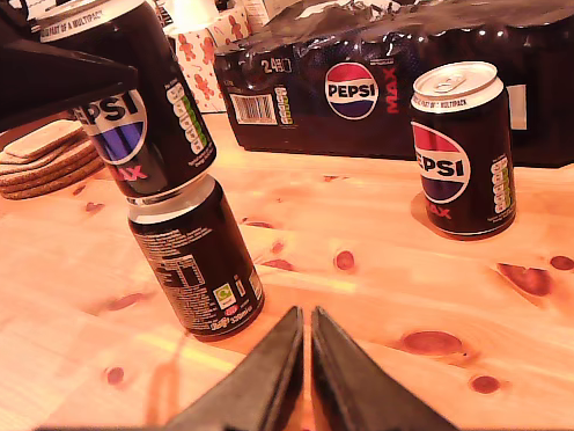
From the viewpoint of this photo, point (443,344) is 0.315 m away.
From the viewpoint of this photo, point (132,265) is 0.496 m away.
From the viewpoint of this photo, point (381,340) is 0.332 m away.
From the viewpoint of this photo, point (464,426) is 0.268 m away.
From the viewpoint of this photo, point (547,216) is 0.384 m away.
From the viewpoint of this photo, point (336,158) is 0.558 m away.
